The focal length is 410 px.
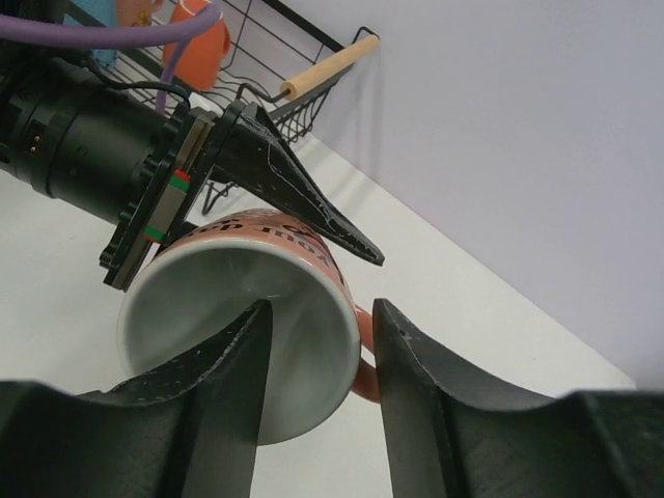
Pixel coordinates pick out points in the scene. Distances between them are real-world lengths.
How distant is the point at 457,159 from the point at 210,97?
393mm

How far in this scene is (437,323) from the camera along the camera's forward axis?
1.821ft

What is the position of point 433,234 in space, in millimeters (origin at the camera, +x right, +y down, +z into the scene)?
(169, -29, 681)

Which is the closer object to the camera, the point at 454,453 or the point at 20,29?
the point at 454,453

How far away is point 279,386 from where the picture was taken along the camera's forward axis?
0.139 meters

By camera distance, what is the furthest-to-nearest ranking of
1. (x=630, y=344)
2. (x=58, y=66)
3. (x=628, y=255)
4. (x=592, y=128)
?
(x=630, y=344) > (x=628, y=255) > (x=592, y=128) > (x=58, y=66)

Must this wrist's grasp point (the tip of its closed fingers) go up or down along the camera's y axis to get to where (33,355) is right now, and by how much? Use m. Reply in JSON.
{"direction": "down", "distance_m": 0.063}

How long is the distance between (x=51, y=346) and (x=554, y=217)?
2.084ft

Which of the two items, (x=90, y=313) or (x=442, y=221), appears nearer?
(x=90, y=313)

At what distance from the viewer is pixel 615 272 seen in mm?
600

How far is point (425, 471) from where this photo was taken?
0.072m

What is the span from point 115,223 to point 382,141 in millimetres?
537

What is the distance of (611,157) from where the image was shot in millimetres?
525

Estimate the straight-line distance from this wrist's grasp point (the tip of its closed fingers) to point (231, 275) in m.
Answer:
0.042

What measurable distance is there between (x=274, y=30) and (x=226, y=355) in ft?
2.152

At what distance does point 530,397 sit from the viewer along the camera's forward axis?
0.208 feet

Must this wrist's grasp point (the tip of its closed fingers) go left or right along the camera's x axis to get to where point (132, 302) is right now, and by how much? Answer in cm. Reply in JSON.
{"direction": "left", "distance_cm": 5.1}

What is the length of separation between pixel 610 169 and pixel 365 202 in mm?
339

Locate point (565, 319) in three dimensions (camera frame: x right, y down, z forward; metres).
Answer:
(0.393, 0.112, 0.677)

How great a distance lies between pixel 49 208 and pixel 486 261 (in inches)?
24.33

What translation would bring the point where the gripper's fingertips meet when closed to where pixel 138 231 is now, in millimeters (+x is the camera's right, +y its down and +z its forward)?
(-71, -28, 6)

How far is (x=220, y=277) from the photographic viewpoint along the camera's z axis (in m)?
0.161

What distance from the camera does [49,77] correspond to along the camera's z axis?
158 millimetres

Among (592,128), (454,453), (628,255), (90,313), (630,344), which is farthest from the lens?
(630,344)

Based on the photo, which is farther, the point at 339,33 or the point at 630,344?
the point at 630,344

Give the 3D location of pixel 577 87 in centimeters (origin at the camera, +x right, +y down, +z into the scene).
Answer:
(30.7, -20.6, 50.2)

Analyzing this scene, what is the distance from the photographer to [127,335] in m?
0.114
